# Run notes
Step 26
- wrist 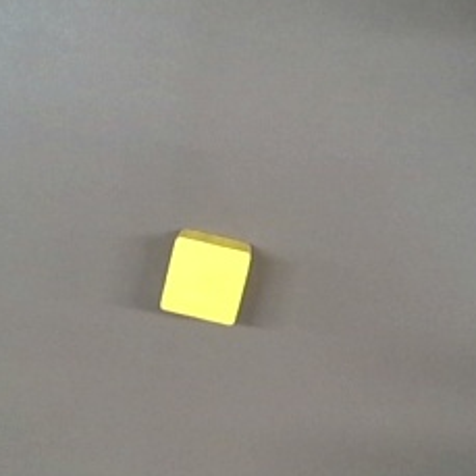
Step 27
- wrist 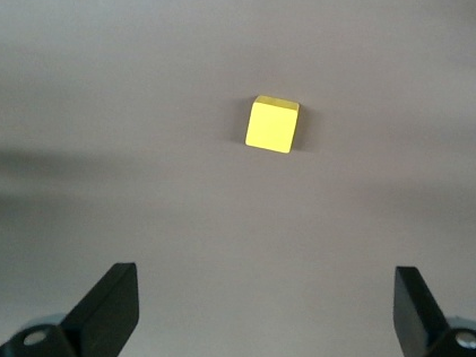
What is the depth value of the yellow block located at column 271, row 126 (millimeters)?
476
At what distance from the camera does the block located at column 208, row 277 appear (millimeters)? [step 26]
517
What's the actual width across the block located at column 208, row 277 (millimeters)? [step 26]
52
